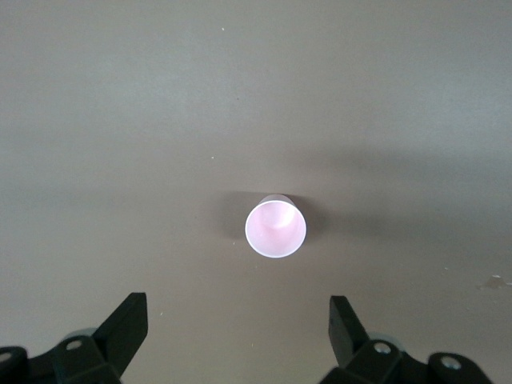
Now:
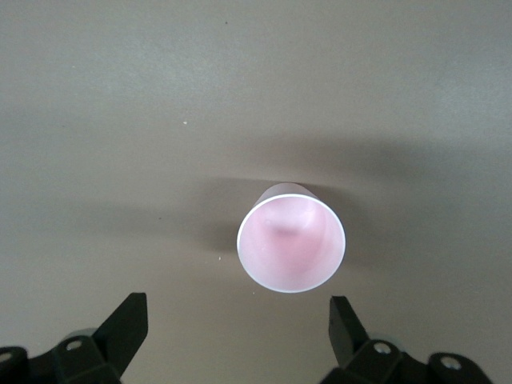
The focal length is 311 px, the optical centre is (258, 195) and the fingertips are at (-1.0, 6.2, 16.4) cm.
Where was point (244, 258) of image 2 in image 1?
[250, 237]
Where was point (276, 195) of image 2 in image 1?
[270, 200]
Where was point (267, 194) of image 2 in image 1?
[264, 200]
